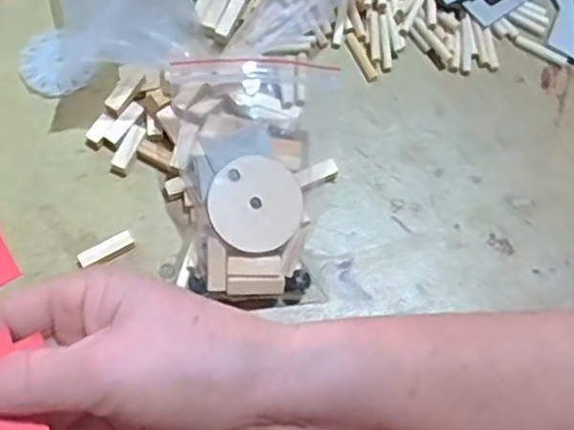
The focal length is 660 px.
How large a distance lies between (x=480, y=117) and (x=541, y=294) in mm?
99

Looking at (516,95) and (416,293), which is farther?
(516,95)

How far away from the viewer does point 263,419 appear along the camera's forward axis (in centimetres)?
23.5

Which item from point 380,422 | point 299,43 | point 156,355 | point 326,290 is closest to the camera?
point 156,355

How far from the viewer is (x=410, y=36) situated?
0.367 meters

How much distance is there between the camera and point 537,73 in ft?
1.221

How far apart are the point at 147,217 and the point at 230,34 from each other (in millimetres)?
110

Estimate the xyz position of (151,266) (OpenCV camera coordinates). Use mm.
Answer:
(-66, 25, 317)

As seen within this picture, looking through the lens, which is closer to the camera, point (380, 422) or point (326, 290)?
point (380, 422)

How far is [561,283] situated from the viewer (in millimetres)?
333

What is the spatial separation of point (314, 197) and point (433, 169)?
6.6 cm

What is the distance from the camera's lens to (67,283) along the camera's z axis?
9.73 inches

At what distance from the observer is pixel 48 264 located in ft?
1.025

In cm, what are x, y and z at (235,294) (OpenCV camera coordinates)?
(-2.3, 3.6, 29.6)

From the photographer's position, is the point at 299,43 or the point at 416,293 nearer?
the point at 416,293

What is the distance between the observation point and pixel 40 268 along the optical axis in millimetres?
311

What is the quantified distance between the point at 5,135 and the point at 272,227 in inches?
5.99

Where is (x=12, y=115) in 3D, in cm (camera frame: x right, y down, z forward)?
(-14.3, -5.2, 33.9)

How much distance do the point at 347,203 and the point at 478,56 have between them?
0.116 m

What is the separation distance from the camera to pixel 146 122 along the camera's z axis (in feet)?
1.105

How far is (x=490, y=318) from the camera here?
0.872 feet

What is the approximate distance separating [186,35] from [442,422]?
8.98 inches

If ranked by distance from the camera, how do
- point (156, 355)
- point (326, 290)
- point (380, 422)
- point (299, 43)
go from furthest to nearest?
point (299, 43) > point (326, 290) > point (380, 422) > point (156, 355)
